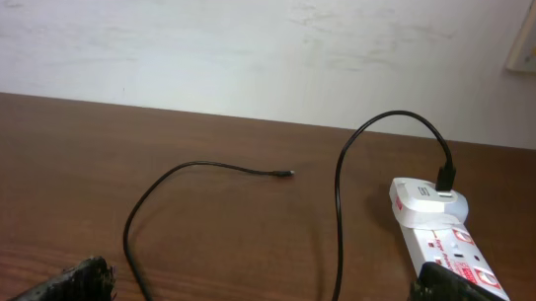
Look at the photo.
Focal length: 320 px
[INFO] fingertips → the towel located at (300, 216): No towel in view.
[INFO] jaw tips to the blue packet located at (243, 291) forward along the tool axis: Not in the image.
